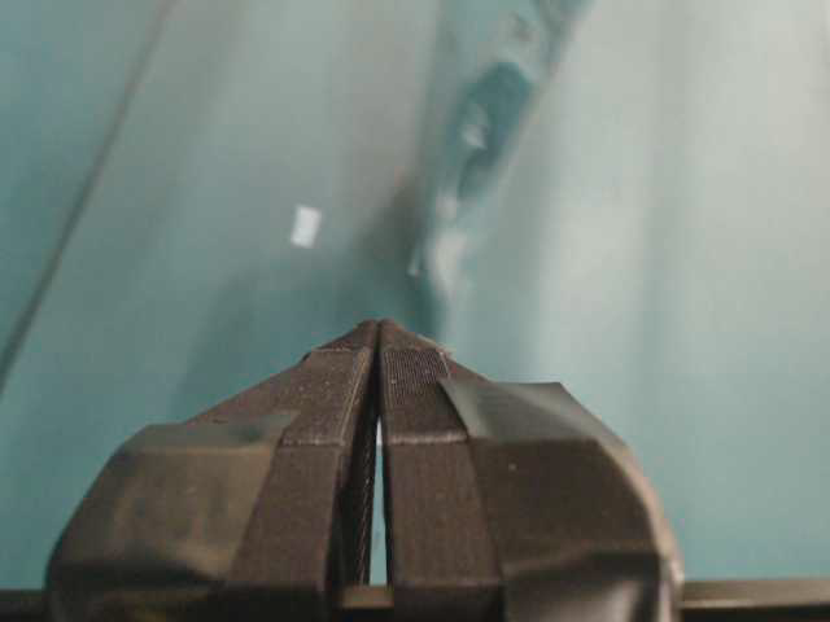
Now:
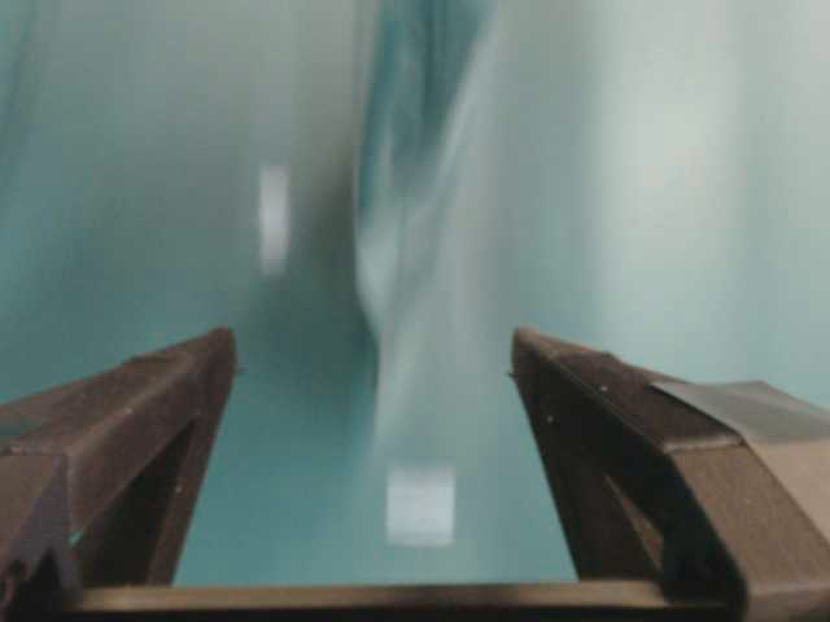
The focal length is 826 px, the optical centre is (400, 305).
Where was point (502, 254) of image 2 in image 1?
[479, 276]
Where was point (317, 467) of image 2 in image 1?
hidden
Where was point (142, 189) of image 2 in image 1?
[217, 176]
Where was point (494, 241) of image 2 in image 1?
[475, 266]
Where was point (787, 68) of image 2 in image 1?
[704, 187]
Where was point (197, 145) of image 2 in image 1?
[264, 153]
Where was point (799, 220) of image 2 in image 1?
[694, 294]
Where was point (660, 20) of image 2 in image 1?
[619, 134]
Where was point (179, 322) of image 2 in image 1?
[234, 277]
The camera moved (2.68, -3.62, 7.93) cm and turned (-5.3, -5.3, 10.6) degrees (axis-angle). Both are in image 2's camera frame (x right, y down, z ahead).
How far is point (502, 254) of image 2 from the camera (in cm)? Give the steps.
Same point in image 1: (479, 276)
Lens distortion: small
With the camera's turn undone = (479, 276) rotated by (5.3, 5.3, -10.6) degrees = (544, 177)
Shift in y = 177 − 254 = -77 px
Pixels from centre = 177 − 305 = -128 px
Depth = (focal length × move down − pixels from centre × move ahead) ÷ shift = (826 × (-3.62) − (-128) × 7.93) ÷ (-77) = (-2990.12 − (-1015.04)) ÷ (-77) = -1975.08 ÷ (-77) = 25.7 cm
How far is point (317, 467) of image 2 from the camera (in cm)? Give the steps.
Same point in image 1: hidden, so can't triangulate
Depth by eye ≈ 22.7 cm
